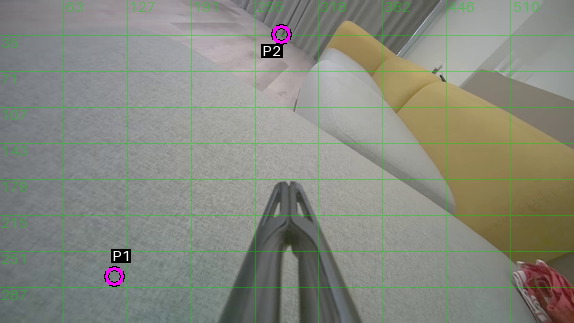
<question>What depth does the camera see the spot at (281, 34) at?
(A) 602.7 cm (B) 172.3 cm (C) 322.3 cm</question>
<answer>C</answer>
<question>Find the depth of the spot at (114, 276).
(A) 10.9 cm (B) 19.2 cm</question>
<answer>A</answer>
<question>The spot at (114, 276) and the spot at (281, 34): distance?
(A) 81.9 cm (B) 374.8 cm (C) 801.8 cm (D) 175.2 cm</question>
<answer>B</answer>
